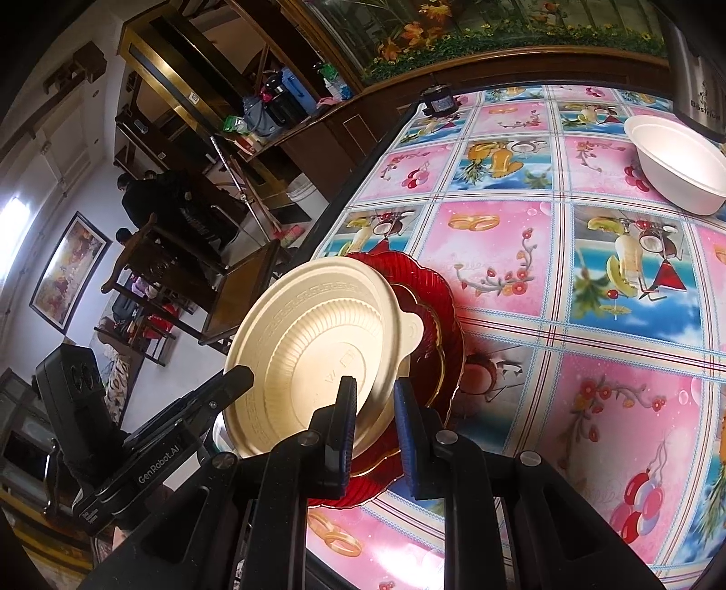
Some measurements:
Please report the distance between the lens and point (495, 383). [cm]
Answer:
Approx. 17.0 cm.
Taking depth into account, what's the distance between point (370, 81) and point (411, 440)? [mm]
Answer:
Approx. 1548 mm.
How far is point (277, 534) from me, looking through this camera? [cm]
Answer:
Approx. 4.4 cm.
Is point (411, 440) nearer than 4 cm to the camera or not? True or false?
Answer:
False.
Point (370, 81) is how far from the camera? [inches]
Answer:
Approx. 41.5 in.
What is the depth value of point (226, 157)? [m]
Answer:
Approx. 1.699 m.
